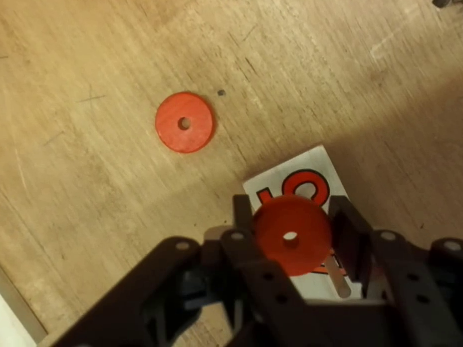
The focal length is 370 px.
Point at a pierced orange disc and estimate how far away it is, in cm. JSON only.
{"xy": [184, 113], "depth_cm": 22.1}
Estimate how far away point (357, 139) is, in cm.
22.2
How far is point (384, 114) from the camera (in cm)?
21.8
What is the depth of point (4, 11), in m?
0.232
